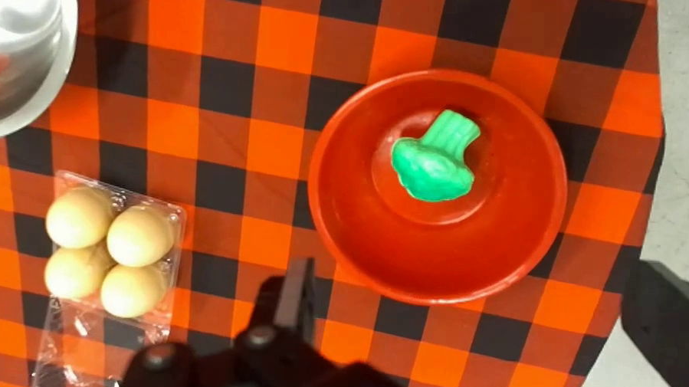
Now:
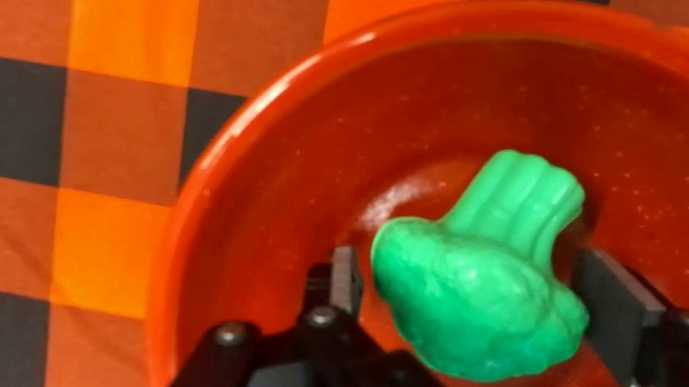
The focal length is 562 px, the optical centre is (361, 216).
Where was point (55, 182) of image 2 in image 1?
[249, 116]
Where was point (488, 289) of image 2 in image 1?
[433, 167]
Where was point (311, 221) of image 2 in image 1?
[366, 137]
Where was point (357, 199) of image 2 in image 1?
[386, 126]
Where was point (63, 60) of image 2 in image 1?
[253, 61]
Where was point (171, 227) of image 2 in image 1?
[319, 144]
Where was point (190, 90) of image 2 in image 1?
[311, 76]
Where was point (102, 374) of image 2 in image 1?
[270, 202]
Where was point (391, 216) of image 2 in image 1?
[400, 135]
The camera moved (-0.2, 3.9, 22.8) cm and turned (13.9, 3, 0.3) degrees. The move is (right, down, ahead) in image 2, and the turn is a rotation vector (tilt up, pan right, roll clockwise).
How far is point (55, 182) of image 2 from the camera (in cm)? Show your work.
Same point in image 1: (249, 116)
Lens distortion: small
Without the rotation = (249, 116) rotated by (-13.9, -3, -0.3) degrees = (219, 254)
Parallax in x = 219 − 55 = 164 px
Pixels from centre = 219 − 361 = -142 px
Depth = (focal length × move right − pixels from centre × move ahead) / parallax = (562 × (-0.2) − (-142) × 22.8) / 164 = (-112.4 − (-3237.6)) / 164 = 3125.2 / 164 = 19.1 cm
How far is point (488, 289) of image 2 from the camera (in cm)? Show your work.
Same point in image 1: (433, 167)
Lens distortion: small
Without the rotation = (433, 167) rotated by (-13.9, -3, -0.3) degrees = (404, 304)
Parallax in x = 404 − 488 = -84 px
Pixels from centre = 404 − 361 = 43 px
Depth = (focal length × move right − pixels from centre × move ahead) / parallax = (562 × (-0.2) − 43 × 22.8) / (-84) = (-112.4 − 980.4) / (-84) = -1092.8 / (-84) = 13.0 cm
